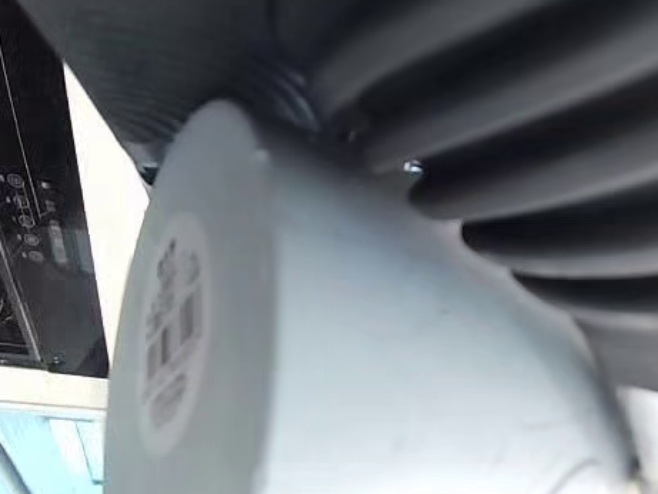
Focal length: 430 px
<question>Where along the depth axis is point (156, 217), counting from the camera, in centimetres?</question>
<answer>8.9 cm</answer>
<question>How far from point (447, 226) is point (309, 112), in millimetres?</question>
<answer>29 mm</answer>
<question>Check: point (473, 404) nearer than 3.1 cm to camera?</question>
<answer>no</answer>
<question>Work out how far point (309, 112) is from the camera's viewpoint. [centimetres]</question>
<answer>7.1 cm</answer>
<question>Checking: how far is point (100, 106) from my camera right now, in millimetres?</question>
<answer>89 mm</answer>
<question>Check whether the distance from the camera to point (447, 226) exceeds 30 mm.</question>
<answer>yes</answer>
